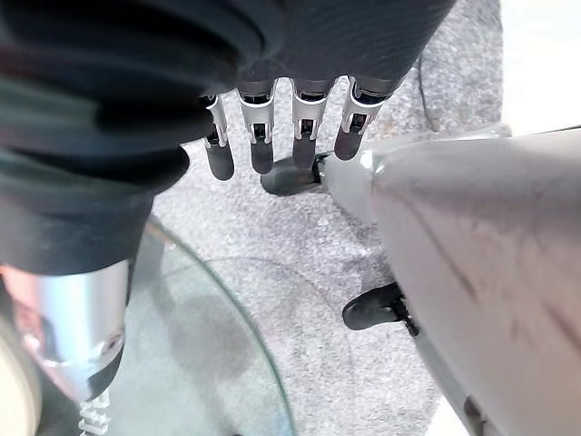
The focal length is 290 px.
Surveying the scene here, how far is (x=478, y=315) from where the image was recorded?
0.148 meters

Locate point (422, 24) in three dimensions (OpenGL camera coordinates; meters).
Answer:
(0.029, 0.041, -0.058)

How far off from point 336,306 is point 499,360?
0.518 m

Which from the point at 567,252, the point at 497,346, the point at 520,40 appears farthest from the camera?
the point at 520,40

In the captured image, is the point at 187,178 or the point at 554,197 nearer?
the point at 554,197

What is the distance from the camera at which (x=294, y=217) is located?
1.968 ft

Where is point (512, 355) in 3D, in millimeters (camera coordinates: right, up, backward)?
(109, -57, -133)

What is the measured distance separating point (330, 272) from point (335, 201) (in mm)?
155

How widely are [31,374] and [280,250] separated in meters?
0.457

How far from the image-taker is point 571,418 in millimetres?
109

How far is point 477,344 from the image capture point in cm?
15.4

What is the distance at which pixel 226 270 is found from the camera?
0.630 meters

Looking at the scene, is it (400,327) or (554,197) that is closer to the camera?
(554,197)

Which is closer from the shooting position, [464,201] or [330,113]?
[464,201]

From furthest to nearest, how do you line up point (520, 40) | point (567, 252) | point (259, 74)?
point (520, 40)
point (567, 252)
point (259, 74)

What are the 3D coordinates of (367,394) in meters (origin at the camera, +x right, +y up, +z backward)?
(0.218, -0.390, -0.699)

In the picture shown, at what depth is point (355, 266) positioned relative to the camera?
62.6cm

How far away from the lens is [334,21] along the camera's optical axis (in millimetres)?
53

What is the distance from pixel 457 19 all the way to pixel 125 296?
69.8 centimetres

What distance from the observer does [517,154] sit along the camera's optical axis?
0.148 m

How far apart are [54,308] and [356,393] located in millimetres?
770

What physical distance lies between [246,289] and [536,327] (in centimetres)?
55.8

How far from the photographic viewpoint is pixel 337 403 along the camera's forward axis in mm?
706
